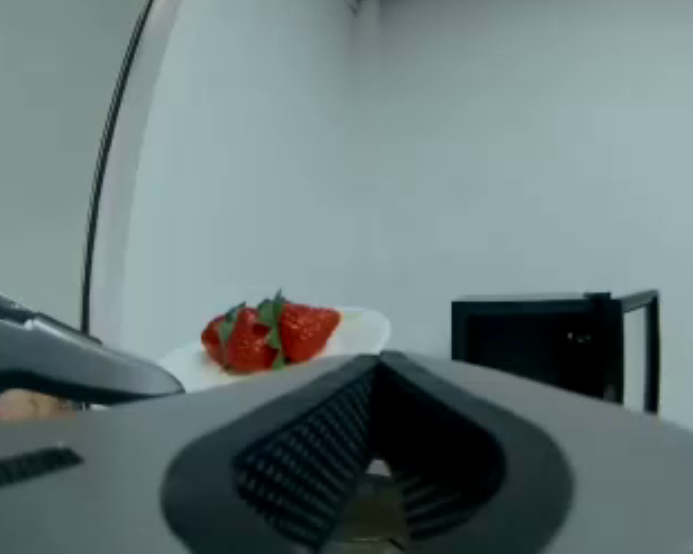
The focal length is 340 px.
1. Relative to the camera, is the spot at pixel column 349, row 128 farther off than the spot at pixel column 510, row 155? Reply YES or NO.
YES.
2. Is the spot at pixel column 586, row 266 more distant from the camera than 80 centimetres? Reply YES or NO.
YES.
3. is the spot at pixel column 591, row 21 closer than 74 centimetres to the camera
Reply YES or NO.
NO.
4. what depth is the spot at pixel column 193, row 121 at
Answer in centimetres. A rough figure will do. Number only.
85
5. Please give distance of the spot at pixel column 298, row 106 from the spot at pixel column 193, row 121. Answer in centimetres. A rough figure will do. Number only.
51
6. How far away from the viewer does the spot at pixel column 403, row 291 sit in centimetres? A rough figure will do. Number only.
149
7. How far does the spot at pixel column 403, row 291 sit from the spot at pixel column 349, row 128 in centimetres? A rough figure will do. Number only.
83
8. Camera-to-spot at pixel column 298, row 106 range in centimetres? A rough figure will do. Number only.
123
